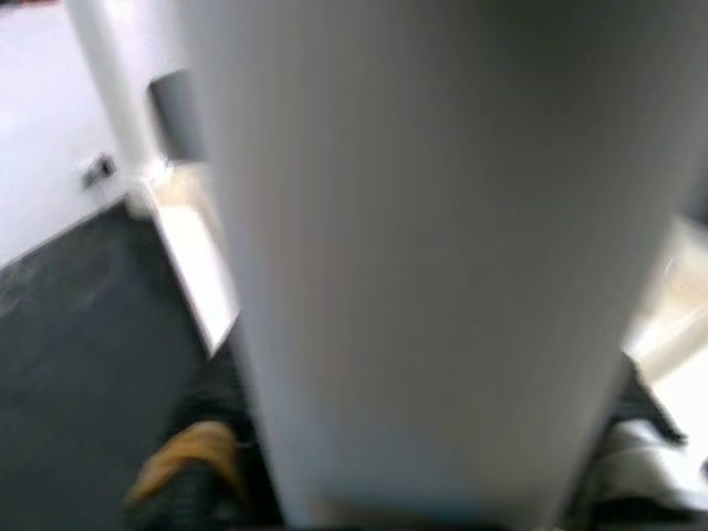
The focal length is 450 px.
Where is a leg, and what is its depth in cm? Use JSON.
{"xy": [430, 256], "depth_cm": 4.2}
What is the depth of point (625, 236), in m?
0.04
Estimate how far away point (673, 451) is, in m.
0.06
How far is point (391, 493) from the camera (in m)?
0.06
